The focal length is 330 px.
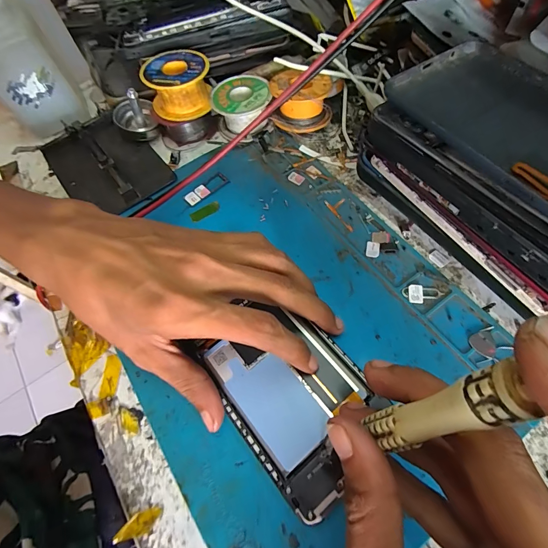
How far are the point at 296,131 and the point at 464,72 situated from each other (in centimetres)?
13.6

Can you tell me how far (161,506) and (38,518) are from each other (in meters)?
0.221

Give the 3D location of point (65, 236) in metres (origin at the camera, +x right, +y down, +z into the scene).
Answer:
(-0.109, -0.020, 0.186)

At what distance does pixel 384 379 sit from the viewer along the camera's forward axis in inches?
4.69

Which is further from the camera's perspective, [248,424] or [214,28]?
[214,28]

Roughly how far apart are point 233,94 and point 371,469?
29.4 centimetres

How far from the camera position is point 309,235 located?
24.2cm

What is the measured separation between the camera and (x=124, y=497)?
182mm

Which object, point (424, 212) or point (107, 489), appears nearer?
point (424, 212)

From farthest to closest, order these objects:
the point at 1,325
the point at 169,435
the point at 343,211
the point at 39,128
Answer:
the point at 1,325 > the point at 39,128 > the point at 343,211 > the point at 169,435

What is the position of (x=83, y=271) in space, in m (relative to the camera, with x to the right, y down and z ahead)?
(-0.093, -0.001, 0.173)

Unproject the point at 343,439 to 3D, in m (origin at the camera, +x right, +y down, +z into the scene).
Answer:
(0.024, 0.057, 0.113)

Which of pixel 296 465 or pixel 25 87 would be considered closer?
pixel 296 465

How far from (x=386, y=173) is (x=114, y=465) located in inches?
9.39

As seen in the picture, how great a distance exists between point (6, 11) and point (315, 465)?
386 mm

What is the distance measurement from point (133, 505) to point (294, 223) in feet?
0.635

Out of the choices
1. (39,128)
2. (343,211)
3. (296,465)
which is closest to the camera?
(296,465)

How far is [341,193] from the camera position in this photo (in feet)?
0.852

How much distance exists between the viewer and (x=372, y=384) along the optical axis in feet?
0.403

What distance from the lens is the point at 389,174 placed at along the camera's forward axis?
0.717 ft

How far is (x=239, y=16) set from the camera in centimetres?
29.7

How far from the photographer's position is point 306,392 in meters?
0.187

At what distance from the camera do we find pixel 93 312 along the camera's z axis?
0.179 metres
